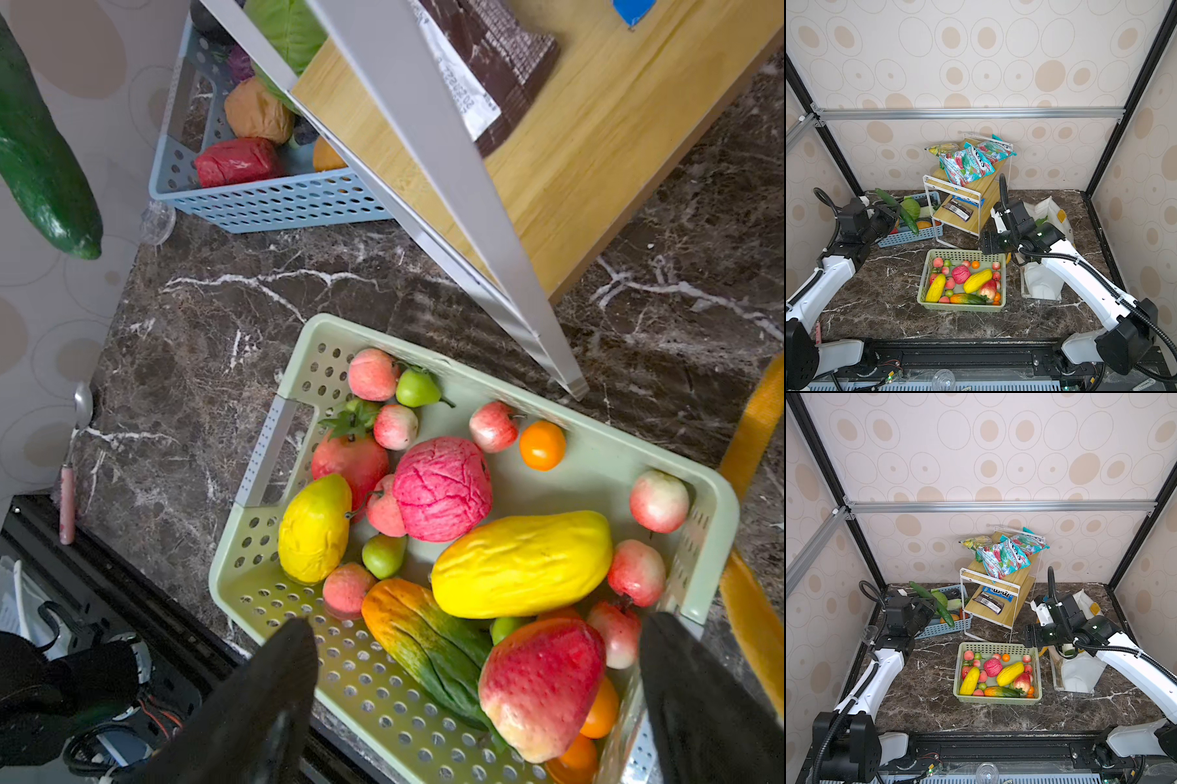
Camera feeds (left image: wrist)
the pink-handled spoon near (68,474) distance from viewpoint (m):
0.598
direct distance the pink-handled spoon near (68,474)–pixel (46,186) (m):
0.466
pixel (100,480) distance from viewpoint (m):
0.586
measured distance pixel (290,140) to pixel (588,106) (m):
0.401
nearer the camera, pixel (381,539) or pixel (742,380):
pixel (742,380)
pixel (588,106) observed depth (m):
0.165
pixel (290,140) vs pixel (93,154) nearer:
pixel (290,140)
